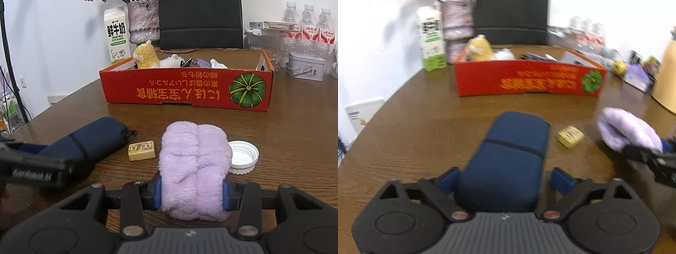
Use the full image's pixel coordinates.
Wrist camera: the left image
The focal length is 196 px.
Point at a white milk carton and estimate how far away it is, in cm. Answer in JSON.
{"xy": [116, 37], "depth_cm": 55.5}
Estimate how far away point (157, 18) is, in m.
0.550
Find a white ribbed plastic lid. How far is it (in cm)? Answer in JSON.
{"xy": [243, 155], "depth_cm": 19.5}
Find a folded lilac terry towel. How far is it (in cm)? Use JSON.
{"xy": [194, 169], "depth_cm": 12.0}
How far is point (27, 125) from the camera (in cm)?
34.2
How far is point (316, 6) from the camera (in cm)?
44.9
